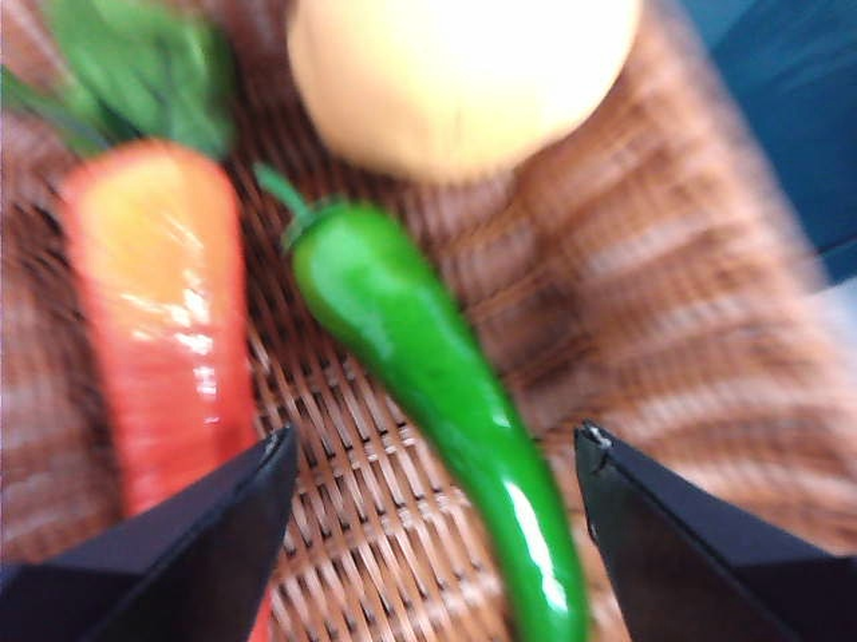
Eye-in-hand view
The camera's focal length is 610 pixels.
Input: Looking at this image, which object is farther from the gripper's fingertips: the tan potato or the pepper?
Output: The tan potato
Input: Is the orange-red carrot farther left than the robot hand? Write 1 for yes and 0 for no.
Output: 1
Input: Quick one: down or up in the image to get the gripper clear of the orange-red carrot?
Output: Down
